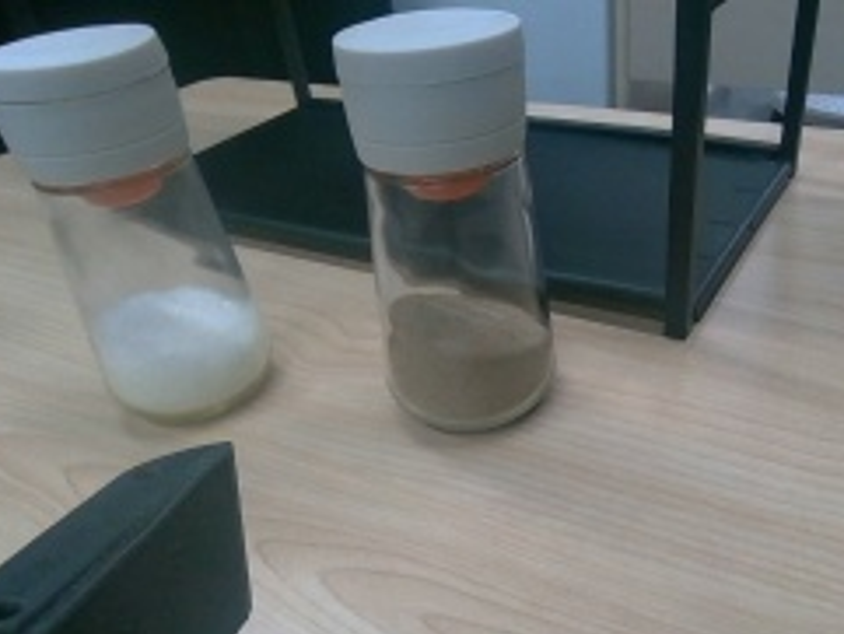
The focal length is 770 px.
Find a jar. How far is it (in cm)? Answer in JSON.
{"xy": [75, 85], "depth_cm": 23.6}
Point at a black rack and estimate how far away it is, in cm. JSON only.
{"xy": [614, 264], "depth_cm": 38.6}
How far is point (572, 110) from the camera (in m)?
0.630
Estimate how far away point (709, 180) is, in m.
0.464
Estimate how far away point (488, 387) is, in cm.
29.4
